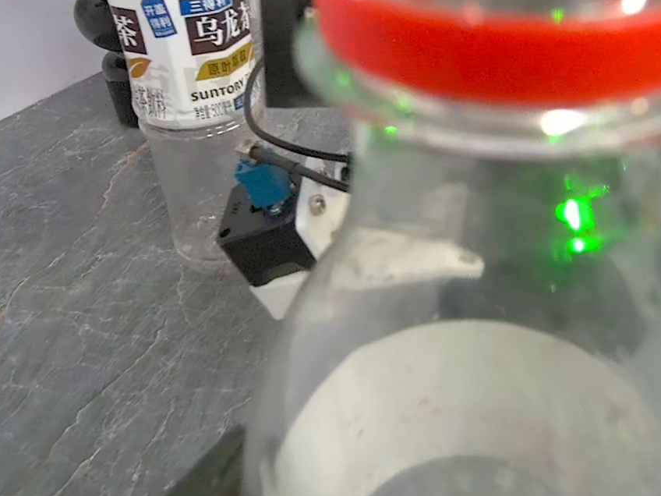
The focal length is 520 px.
Verify: point column 7, row 269 has smaller depth from the camera than point column 244, row 54.
no
How distant is point column 68, row 364 from point column 244, row 54?
around 7.0 inches
How far away does point column 24, row 207 sit from the point where this was shot?
around 17.2 inches
Is point column 104, row 93 located more distant from the camera compared to point column 219, row 337?
yes
What's the camera depth reading for point column 68, row 364?
around 12.8 inches
